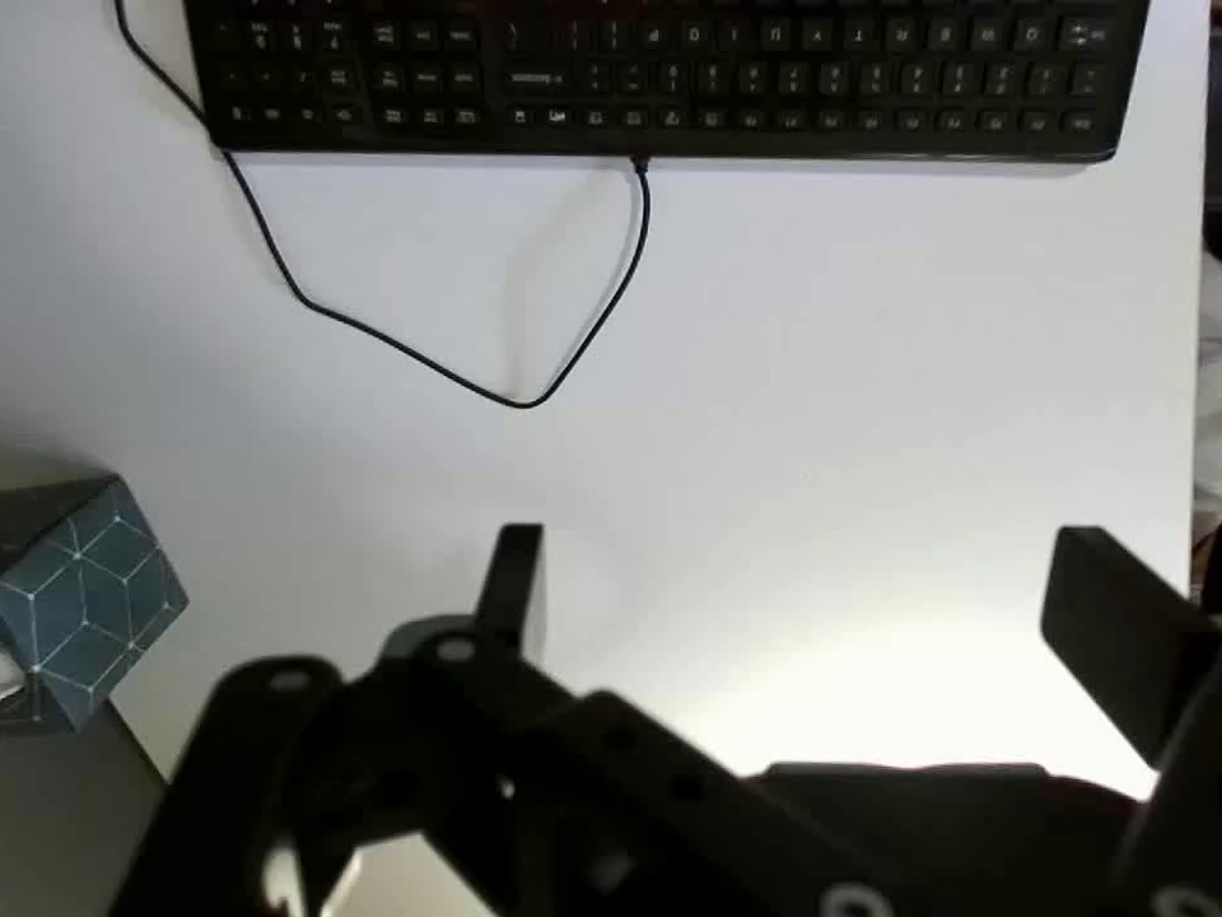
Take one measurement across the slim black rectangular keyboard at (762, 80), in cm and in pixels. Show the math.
True size ≈ 44.8 cm
Endpoints: (200, 80), (1130, 80)
Size in the image = 1130 − 200 = 930 px
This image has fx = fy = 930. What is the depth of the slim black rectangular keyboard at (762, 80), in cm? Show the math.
Depth = focal length × true size ÷ size in the image = 930 × 44.8 ÷ 930 = 44.8 cm
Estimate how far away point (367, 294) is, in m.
0.547
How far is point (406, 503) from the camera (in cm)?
62.2
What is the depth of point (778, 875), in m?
0.071
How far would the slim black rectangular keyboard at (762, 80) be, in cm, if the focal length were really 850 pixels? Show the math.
Depth = focal length × true size ÷ size in the image = 850 × 44.8 ÷ 930 = 40.9 cm
